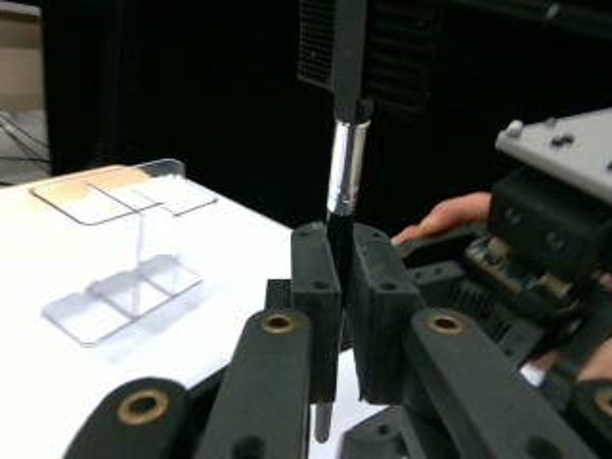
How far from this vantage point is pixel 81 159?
133.3 centimetres

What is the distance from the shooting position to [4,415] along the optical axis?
232 mm

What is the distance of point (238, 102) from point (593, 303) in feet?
3.234

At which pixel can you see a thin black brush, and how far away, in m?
[347, 180], 0.093 m

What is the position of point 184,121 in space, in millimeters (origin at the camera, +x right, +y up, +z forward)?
(-339, 302, 1150)

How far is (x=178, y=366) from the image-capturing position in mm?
294

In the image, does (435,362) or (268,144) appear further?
(268,144)

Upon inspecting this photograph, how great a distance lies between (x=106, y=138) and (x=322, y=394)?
138.6cm

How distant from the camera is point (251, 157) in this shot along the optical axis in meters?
1.064

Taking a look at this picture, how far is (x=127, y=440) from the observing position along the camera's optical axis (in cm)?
4.8

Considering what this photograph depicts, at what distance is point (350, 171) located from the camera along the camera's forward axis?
9.2 cm

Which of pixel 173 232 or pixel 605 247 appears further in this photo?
pixel 173 232

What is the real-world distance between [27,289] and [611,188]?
37.2 centimetres

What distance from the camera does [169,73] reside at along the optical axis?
3.694 feet

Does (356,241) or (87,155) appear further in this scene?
(87,155)

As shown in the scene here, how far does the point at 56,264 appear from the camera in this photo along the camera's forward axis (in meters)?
0.356

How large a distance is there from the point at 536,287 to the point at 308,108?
0.839m

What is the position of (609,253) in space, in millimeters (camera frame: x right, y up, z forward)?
(108, -8, 147)
